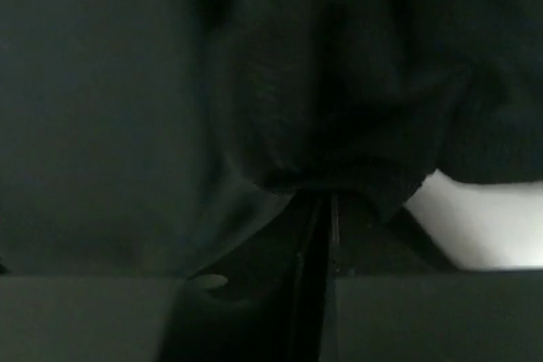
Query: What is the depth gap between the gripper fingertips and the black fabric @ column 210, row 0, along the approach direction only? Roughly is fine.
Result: 2 inches
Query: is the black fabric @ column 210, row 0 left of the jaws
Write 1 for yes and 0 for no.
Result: 1
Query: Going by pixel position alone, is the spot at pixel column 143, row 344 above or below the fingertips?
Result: below
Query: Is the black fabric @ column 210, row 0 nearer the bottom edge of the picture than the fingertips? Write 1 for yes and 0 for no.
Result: 0
